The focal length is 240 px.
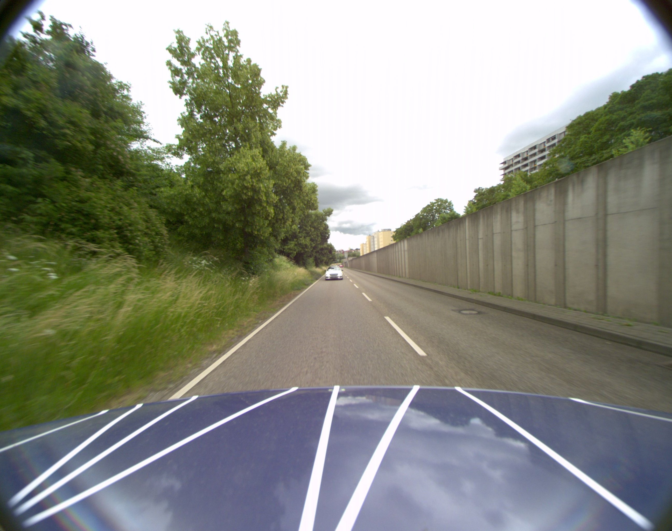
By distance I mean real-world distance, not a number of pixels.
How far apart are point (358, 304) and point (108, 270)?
25.0 ft

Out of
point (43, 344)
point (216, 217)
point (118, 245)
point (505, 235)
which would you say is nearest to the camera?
point (43, 344)

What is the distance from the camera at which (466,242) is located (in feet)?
34.4

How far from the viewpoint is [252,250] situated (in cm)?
1288

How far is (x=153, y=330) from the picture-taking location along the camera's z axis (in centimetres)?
423

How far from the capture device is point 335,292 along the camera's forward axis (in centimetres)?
1417

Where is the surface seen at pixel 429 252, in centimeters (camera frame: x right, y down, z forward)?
(574, -94, 1469)

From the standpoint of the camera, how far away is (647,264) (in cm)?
440

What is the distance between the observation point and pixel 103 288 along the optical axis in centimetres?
464

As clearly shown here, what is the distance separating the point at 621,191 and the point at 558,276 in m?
2.28

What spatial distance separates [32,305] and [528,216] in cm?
1095

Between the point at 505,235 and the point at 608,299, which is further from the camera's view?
the point at 505,235

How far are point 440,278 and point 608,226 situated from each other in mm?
8491

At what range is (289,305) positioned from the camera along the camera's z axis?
10214 mm

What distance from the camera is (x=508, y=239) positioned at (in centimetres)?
789

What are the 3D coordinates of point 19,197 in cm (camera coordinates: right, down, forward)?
(-675, -149, 501)

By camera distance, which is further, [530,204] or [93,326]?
[530,204]

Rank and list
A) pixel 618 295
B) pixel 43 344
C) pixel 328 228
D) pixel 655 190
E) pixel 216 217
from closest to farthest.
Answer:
pixel 43 344
pixel 655 190
pixel 618 295
pixel 216 217
pixel 328 228

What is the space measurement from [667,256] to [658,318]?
112 cm

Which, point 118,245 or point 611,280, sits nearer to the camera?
point 611,280

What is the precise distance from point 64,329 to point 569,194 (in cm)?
995

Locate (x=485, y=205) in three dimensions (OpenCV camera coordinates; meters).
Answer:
(30.72, -12.99, 48.75)

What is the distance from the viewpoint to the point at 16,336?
2.75 m
